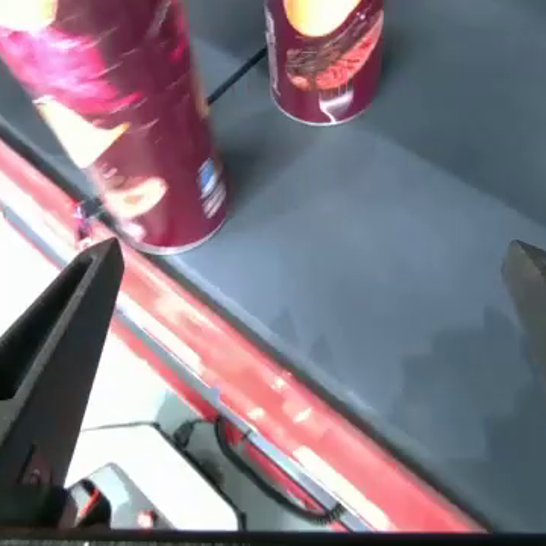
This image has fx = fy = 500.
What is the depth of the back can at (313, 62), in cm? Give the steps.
Physical size ≈ 6.2 cm
Edges: (269, 62), (379, 62)
Size in the image = 379 - 269 = 110 px
Distance from the camera = focal length * physical size / size in the image = 500 * 6.2 / 110 = 28.2 cm
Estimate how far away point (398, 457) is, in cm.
22.0
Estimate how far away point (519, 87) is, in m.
0.302
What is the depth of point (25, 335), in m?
0.089
